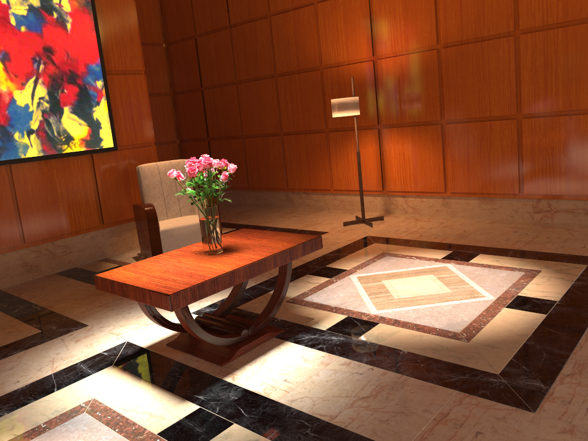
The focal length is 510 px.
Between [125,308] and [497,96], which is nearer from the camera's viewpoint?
[125,308]

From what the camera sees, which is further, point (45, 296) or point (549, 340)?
point (45, 296)

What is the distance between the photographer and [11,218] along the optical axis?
4715mm

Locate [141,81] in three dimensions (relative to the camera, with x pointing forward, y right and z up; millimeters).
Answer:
(5679, -1702, 1321)

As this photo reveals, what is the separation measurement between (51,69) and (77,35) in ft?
1.49

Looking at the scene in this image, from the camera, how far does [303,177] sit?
277 inches

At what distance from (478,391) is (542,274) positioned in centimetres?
171

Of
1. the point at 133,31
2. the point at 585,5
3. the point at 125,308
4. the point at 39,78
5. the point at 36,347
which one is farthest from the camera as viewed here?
the point at 133,31

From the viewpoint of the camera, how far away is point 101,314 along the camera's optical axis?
3.77 m

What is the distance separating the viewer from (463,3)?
517 centimetres

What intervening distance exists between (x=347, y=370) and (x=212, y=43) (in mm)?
6257

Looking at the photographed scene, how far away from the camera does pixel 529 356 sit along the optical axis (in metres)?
2.54

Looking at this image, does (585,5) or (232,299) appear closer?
(232,299)

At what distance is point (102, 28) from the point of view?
5.32m

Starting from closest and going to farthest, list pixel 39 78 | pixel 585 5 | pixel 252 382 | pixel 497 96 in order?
pixel 252 382 < pixel 585 5 < pixel 39 78 < pixel 497 96

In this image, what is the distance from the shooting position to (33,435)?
7.54ft

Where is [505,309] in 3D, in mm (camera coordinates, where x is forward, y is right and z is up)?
(3132, 1299, -671)

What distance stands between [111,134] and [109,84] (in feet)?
1.77

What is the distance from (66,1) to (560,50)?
15.5 feet

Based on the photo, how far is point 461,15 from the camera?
5214 mm

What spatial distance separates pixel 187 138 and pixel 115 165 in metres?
3.15

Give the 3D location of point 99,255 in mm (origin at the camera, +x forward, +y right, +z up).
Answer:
(5413, -2068, -586)

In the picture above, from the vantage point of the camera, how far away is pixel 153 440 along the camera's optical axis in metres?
2.17
